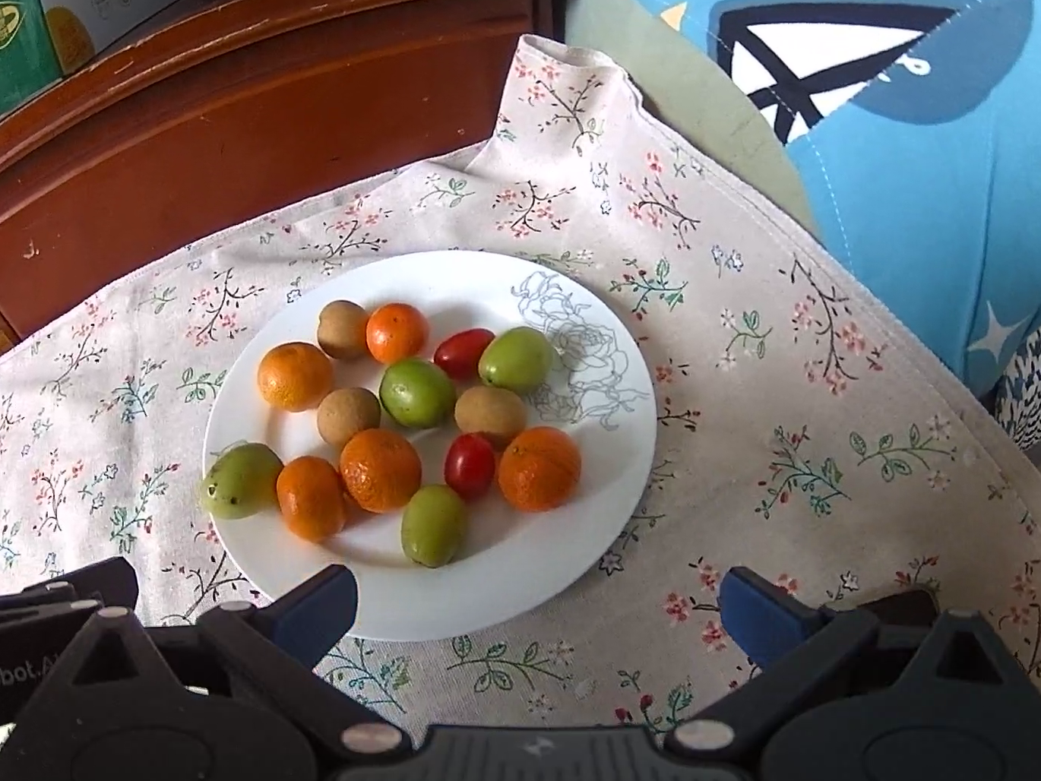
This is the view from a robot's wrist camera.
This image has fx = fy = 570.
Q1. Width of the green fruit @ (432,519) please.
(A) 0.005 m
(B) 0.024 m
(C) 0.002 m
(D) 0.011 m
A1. (B) 0.024 m

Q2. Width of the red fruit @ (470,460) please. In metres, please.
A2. 0.020 m

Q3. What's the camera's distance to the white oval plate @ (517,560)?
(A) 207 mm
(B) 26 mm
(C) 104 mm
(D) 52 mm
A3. (A) 207 mm

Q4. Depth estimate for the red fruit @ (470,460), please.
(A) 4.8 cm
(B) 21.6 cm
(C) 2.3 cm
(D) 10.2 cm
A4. (B) 21.6 cm

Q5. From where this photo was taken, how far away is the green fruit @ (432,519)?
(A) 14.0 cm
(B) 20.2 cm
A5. (B) 20.2 cm

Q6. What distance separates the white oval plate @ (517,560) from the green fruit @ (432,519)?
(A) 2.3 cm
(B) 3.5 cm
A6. (B) 3.5 cm

